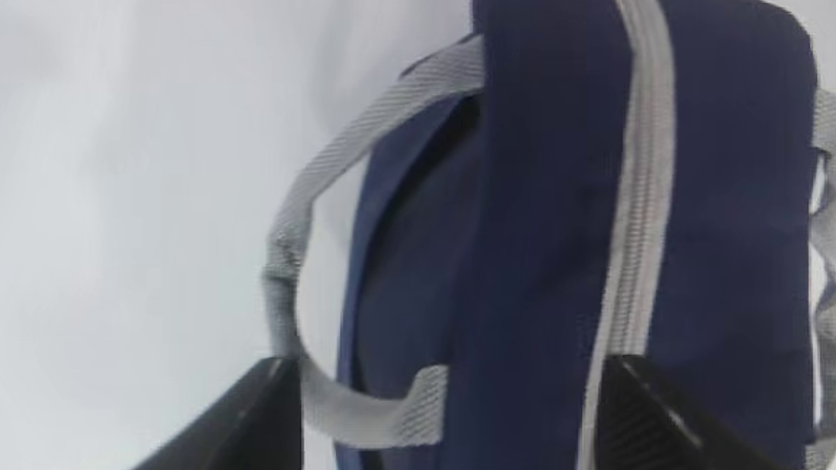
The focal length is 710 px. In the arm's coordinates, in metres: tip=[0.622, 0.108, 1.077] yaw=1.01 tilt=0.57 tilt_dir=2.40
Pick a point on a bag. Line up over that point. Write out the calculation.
Bag: pixel (692, 105)
Going straight down, the gripper lands at: (419, 391)
Offset right in the picture ~ 0.082 m
Offset up in the picture ~ 0.083 m
Picture right, in the arm's axes = (cos(yaw), sin(yaw)) = (cos(1.01), sin(1.01)) = (0.532, 0.847)
Picture up, in the arm's axes = (-sin(yaw), cos(yaw)) = (-0.847, 0.532)
Move = offset right * picture right + offset up * picture up = 0.082 * (0.532, 0.847) + 0.083 * (-0.847, 0.532) = (-0.027, 0.114) m
Goal = tip + move = (0.622, 0.108) + (-0.027, 0.114) = (0.595, 0.222) m
Distance to move = sqrt((-0.027)**2 + 0.114**2) = 0.117 m
Lined up before the move (within 0.02 m)? 0.117 >= 0.02, so no
